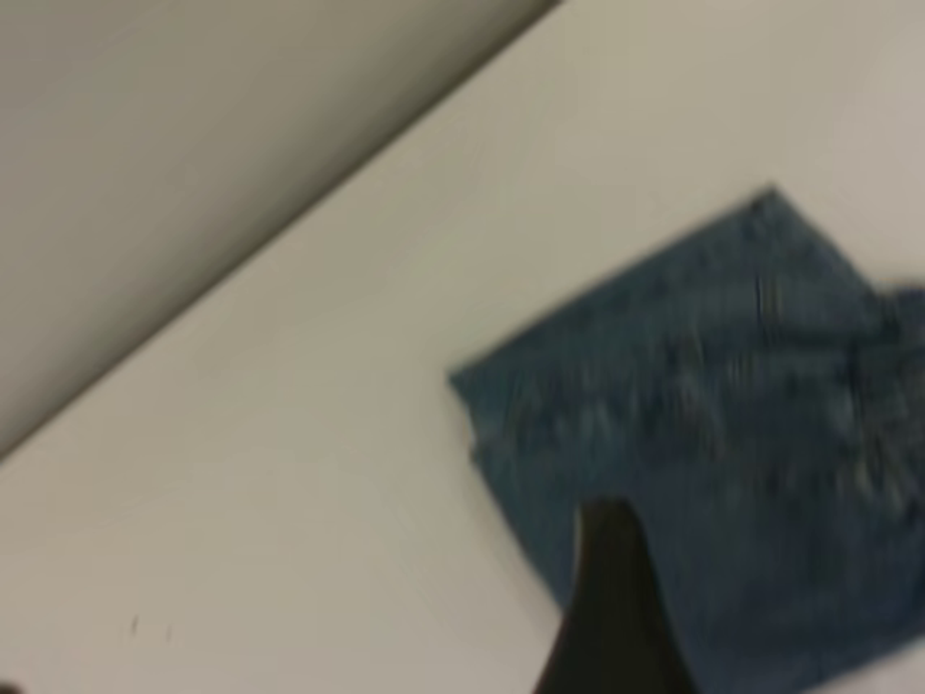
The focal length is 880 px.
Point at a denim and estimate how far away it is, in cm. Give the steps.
Location: (730, 389)
Opposite edges: (635, 266), (860, 664)
Span in pixels = √((860 - 635)² + (664 - 266)²) = 457 px
Physical span ≈ 23.3 cm
Depth = focal length · physical span / span in pixels = 880 · 23.3 / 457 = 44.9 cm
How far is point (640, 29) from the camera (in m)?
0.561
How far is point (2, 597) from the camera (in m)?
0.577
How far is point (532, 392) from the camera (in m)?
0.504
